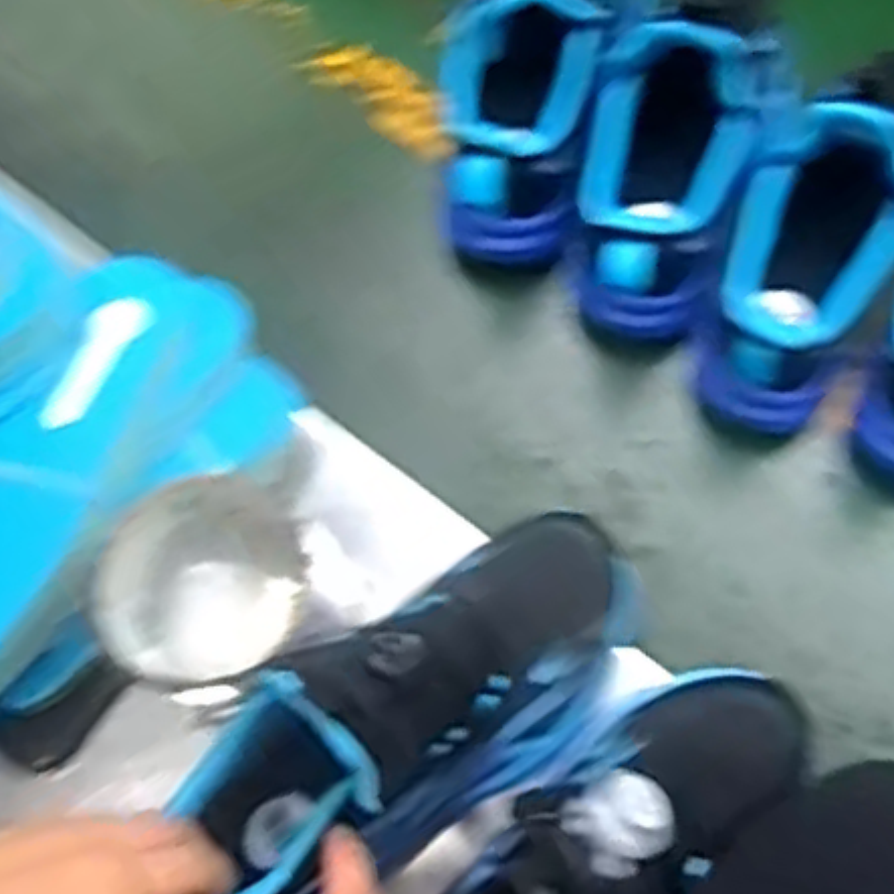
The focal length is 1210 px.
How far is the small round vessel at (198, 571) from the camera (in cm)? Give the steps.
Edge pixels: (197, 477), (197, 693)
Real span ≈ 8.6 cm
Apparent span = 693 − 477 = 216 px
Depth = focal length × real span ÷ apparent span = 1210 × 8.6 ÷ 216 = 48.2 cm
